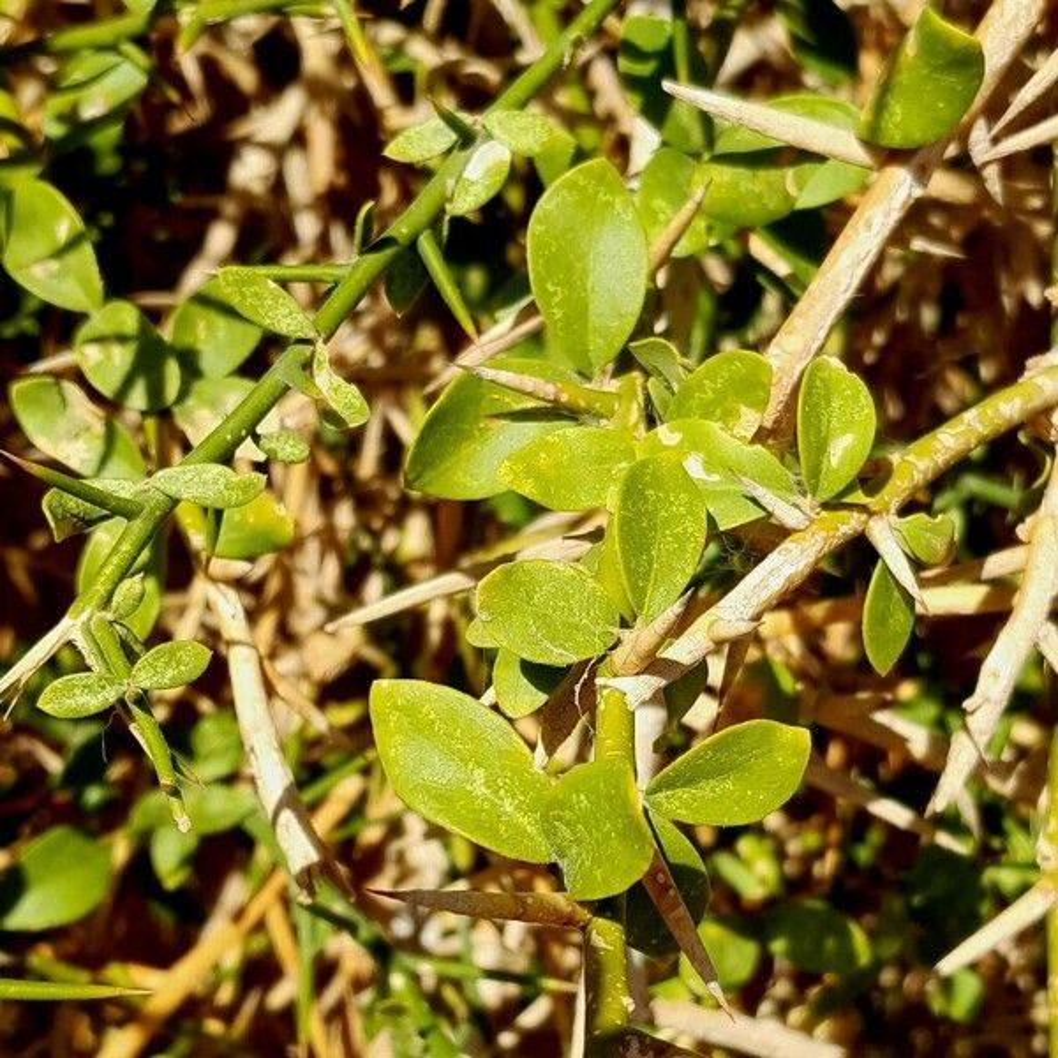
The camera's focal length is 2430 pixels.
* **the green stem at pixel (605, 977) width (cm):** 0.3
* **real length of the twig at pixel (268, 750) (cm):** 3.6
* **the light green leaf at pixel (588, 263) major axis length (cm):** 2.0
* **the light green leaf at pixel (588, 263)_width (cm):** 1.1
* **breadth of the twig at pixel (268, 750) (cm):** 0.4
